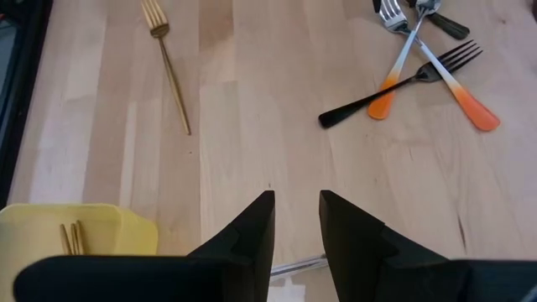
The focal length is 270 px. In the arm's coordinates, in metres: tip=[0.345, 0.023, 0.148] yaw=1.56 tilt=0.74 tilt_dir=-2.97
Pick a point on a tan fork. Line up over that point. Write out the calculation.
Tan fork: pixel (170, 71)
Going straight down, the gripper lands at: (309, 234)
Gap right in the image: about -0.162 m
Gap up in the image: about 0.198 m
Image right, in the arm's axes = (cos(yaw), sin(yaw)) = (cos(1.56), sin(1.56)) = (0.011, 1.000)
Image up, in the arm's axes = (-sin(yaw), cos(yaw)) = (-1.000, 0.011)
Move = gap right * image right + gap up * image up = -0.162 * (0.011, 1.000) + 0.198 * (-1.000, 0.011) = (-0.200, -0.160) m
New position = tip + move = (0.345, 0.023) + (-0.200, -0.160) = (0.145, -0.137) m
Distance to move = sqrt((-0.200)^2 + (-0.160)^2) = 0.256 m
Lined up before moving (within 0.02 m)? 0.256 >= 0.02, so no
